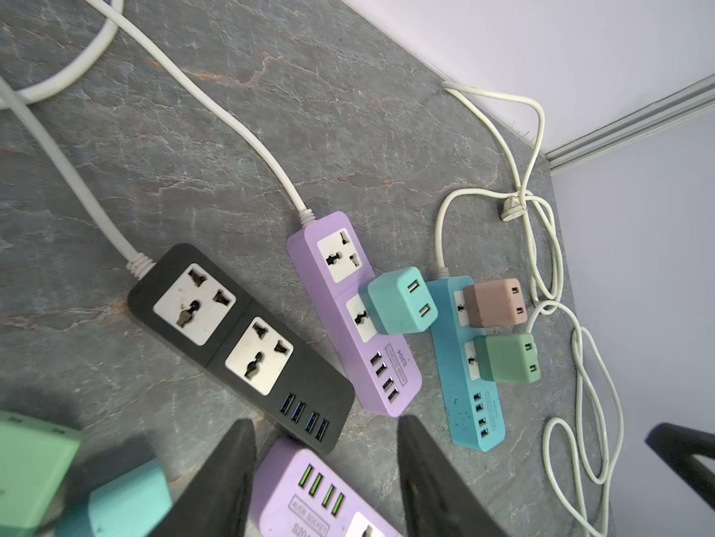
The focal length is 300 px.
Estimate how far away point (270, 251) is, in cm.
24.4
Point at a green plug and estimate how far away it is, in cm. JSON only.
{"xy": [506, 358], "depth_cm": 28.4}
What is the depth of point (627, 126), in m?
0.568
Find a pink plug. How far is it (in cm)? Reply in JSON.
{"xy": [494, 302], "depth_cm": 29.2}
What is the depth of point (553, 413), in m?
0.428
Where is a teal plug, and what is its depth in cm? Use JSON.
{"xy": [399, 300], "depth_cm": 21.0}
